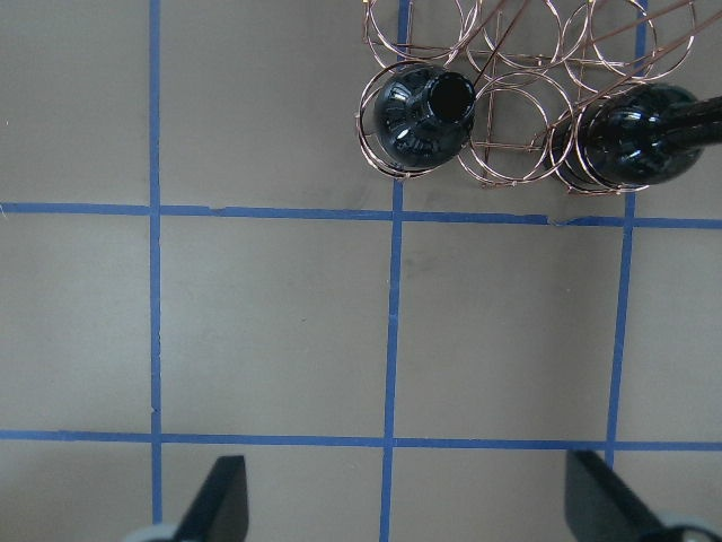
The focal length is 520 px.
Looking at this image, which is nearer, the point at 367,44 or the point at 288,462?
the point at 367,44

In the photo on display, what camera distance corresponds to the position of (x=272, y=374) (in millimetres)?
544

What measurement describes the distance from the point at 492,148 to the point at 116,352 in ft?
1.42

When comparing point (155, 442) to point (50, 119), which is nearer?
point (50, 119)

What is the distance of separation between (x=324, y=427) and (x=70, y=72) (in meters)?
0.43

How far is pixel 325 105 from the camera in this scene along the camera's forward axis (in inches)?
20.33

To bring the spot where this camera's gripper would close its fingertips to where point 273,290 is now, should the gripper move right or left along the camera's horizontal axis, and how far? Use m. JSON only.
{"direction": "left", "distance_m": 0.103}

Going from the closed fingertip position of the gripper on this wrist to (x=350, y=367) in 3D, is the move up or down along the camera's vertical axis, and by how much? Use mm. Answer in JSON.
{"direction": "down", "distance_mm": 42}

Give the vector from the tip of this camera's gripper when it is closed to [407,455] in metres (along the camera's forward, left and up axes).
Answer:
(0.394, -0.035, -0.137)

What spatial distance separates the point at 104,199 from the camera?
0.52 meters

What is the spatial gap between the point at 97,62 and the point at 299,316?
0.32 m

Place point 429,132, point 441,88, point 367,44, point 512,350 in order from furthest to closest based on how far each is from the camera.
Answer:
point 512,350 → point 367,44 → point 429,132 → point 441,88

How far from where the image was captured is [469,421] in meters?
0.55

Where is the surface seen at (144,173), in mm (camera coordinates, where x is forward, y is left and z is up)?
(521, 217, 97)

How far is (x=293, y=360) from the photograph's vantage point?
542mm

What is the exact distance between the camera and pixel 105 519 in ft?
1.83

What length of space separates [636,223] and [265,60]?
15.96 inches

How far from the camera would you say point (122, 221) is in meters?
0.53

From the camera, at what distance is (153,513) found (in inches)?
21.93

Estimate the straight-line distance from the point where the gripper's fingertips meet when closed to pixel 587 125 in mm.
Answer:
343

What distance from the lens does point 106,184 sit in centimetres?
52.2

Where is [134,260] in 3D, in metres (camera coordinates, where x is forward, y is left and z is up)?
(0.530, 0.231, 0.011)

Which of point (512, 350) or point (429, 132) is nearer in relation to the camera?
point (429, 132)

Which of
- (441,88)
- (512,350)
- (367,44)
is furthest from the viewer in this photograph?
(512,350)

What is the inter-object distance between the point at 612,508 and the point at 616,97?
1.158ft

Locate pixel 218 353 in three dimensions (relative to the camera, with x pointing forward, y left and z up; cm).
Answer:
(54.1, 14.9, -8.5)

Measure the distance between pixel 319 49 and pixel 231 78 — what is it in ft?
0.30
